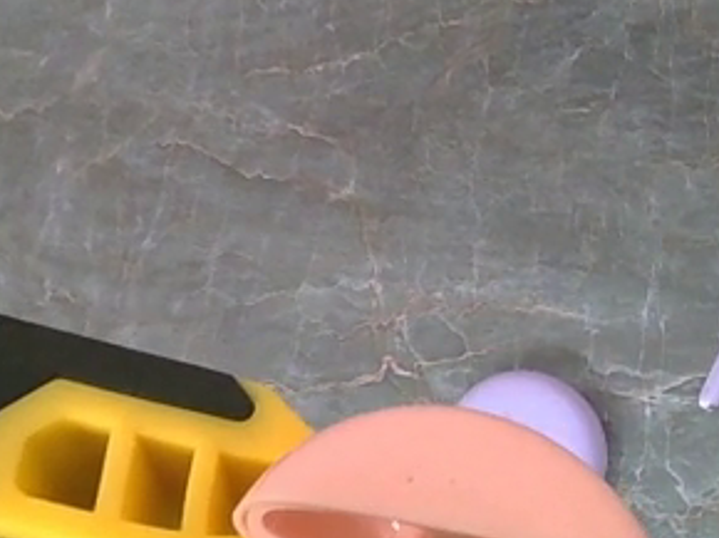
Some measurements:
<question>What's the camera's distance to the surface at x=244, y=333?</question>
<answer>The depth is 14.4 inches.</answer>
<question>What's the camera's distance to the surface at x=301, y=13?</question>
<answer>The depth is 15.1 inches.</answer>
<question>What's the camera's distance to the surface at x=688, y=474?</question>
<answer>The depth is 11.1 inches.</answer>
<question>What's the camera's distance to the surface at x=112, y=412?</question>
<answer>The depth is 4.7 inches.</answer>
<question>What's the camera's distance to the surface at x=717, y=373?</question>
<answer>The depth is 11.0 inches.</answer>
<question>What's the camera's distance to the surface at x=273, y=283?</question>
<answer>The depth is 14.3 inches.</answer>
